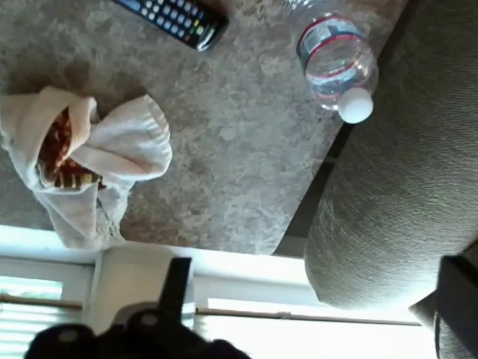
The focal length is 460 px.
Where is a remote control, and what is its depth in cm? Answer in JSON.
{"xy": [170, 9], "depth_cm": 46.3}
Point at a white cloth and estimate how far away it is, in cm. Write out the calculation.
Pixel: (120, 147)
Opposite edges: (13, 163), (161, 175)
Size in pixels = sqrt((161 - 13)**2 + (175 - 163)**2) = 148 px
Physical size ~ 18.4 cm
Distance from the camera = focal length * physical size / size in pixels = 460 * 18.4 / 148 = 57.2 cm
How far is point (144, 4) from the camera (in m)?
0.46
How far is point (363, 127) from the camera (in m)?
0.54
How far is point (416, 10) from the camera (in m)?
0.48
